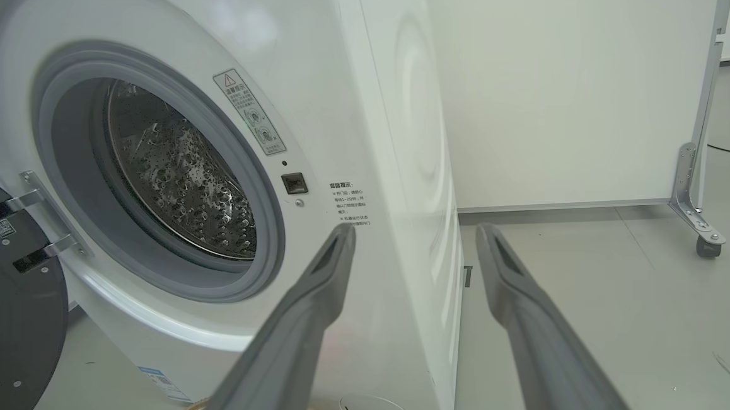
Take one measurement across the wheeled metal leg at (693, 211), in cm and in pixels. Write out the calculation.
Physical span: about 25.8 cm
Edge pixels: (677, 158), (708, 257)
Span in pixels = sqrt((708 - 677)^2 + (257 - 158)^2) = 104 px
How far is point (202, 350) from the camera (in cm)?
48.5
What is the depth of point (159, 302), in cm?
47.7
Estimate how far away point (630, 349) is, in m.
0.57
